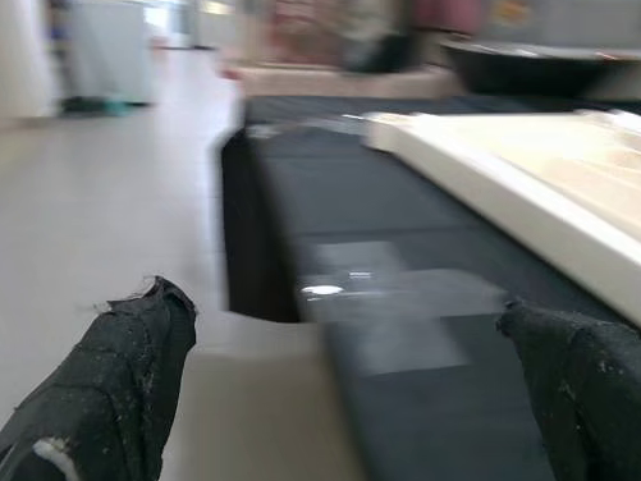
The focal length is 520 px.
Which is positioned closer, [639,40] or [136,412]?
[136,412]

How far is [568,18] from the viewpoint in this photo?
3.003 ft

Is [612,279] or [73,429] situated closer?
[73,429]

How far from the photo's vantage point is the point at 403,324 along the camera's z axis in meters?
0.312

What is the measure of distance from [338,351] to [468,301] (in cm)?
10.1

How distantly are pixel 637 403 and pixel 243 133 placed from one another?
795mm

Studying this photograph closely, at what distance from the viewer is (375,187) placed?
0.524m

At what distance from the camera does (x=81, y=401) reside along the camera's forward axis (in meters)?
0.067

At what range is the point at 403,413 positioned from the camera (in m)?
0.247

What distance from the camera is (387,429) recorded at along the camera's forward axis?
23.9 cm

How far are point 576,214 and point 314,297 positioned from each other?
211 millimetres

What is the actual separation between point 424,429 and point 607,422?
0.177 meters

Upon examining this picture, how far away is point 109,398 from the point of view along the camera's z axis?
0.069 m

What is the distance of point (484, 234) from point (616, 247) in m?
0.112

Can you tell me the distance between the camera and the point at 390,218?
1.494 feet

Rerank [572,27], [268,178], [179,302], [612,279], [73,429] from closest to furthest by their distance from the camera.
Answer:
[73,429] < [179,302] < [612,279] < [268,178] < [572,27]

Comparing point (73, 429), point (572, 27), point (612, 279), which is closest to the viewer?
point (73, 429)

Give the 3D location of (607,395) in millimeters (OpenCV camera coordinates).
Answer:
(40, 22, 73)

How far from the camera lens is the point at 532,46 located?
96.7 cm

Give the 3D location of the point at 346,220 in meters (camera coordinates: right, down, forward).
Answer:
(0.022, -0.017, 0.446)

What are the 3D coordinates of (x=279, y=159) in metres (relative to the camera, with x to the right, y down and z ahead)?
(-0.047, -0.094, 0.596)

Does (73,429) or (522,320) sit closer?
(73,429)

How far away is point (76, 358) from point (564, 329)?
2.96 inches
